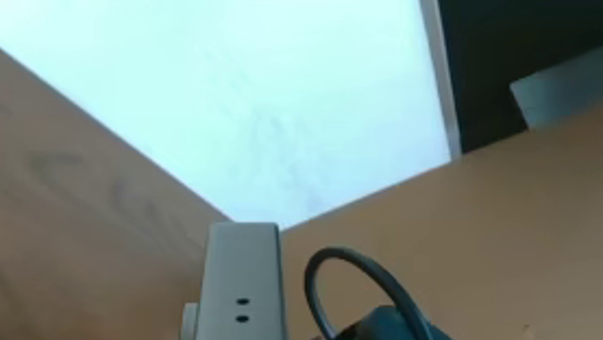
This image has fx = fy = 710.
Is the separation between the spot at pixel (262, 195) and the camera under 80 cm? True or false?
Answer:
False.
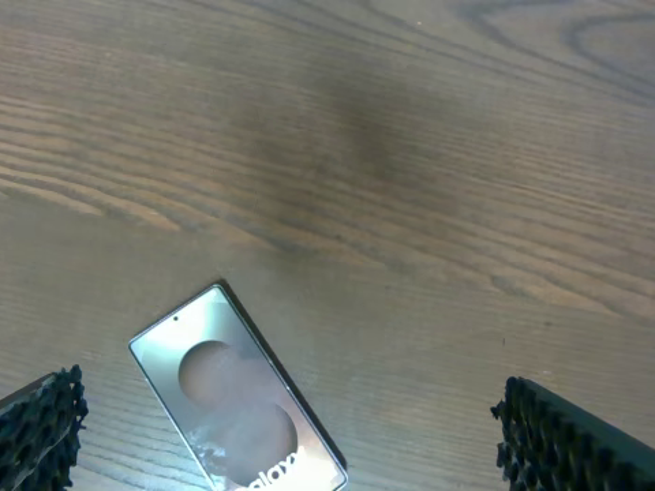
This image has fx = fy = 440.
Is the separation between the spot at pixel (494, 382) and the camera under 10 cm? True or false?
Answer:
False.
